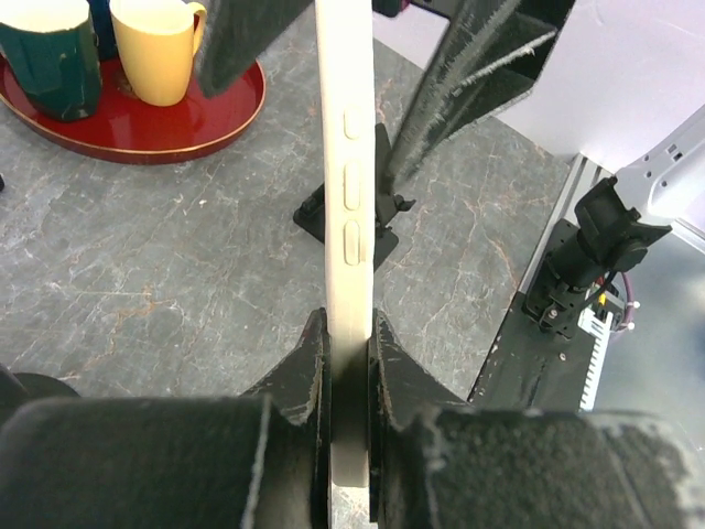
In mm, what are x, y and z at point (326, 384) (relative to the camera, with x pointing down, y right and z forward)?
(23, -6, 85)

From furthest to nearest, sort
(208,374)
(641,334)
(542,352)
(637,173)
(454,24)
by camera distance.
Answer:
(641,334), (542,352), (637,173), (208,374), (454,24)

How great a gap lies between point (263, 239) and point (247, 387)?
163mm

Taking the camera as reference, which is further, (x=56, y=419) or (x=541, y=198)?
(x=541, y=198)

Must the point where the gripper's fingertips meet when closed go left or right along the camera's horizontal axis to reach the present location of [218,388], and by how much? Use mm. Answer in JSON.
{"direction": "left", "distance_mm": 120}

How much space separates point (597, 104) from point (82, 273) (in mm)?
768

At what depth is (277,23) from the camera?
172mm

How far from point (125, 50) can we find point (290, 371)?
50.3 centimetres

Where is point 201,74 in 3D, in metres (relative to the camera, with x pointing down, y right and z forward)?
(-0.069, -0.057, 0.154)

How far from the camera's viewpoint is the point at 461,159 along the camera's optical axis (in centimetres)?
65.5

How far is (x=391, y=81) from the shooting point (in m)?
0.72

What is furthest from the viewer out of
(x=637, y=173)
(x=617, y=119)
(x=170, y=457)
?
(x=617, y=119)

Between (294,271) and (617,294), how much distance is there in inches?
17.60

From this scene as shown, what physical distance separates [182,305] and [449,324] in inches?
11.04

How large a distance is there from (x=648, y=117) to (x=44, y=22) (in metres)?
0.81

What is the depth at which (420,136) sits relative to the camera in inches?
5.09

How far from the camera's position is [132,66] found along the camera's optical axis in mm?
472

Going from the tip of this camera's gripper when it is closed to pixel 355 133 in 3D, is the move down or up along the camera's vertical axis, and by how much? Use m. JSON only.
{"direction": "up", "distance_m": 0.048}

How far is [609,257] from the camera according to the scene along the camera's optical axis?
48.1 centimetres

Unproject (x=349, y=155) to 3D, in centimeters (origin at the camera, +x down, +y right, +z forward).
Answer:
(-2.5, -0.2, 9.8)

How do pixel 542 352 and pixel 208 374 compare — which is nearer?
pixel 208 374

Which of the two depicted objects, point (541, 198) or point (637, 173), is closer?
point (637, 173)

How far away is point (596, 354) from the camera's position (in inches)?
20.53

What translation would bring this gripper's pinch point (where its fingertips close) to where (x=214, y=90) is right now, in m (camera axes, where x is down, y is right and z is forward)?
(-0.084, -0.053, 0.012)

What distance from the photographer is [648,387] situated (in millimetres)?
518

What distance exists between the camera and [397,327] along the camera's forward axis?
0.46 metres

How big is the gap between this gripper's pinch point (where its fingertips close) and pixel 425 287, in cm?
36.1
